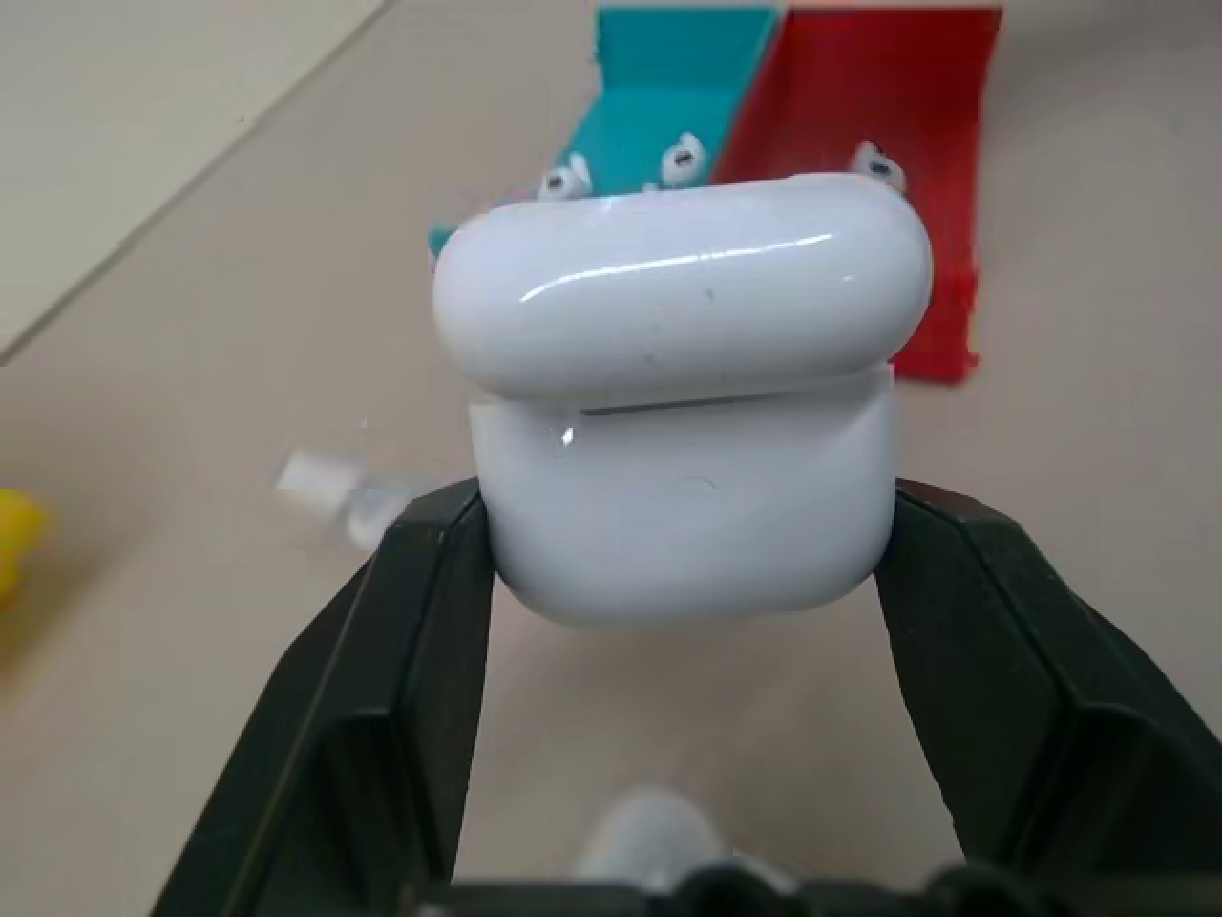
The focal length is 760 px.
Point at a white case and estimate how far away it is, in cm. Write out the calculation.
Location: (684, 440)
Opposite edges: (469, 424), (891, 383)
Size in the image = √((891 − 469)² + (424 − 383)²) = 424 px
Actual size ≈ 4.7 cm
Depth = focal length × actual size / size in the image = 760 × 4.7 / 424 = 8.4 cm
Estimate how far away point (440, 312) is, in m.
0.074
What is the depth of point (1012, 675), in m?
0.065
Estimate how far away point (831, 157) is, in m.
0.250
